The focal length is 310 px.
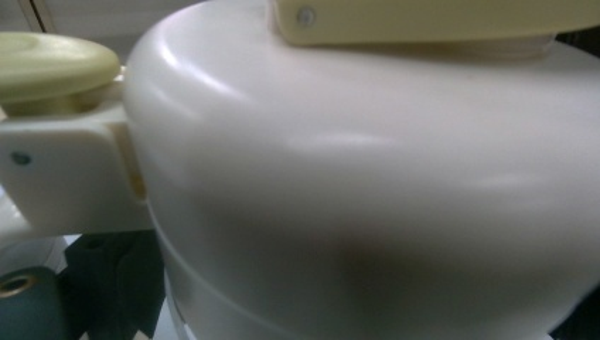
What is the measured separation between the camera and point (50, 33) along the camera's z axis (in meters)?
1.063

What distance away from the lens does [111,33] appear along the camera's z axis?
1.169 m

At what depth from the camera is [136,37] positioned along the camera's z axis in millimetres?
1226

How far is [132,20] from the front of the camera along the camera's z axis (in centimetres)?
118.7

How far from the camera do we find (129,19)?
3.877 feet

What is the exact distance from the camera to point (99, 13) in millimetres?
1120

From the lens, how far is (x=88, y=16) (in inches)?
43.42
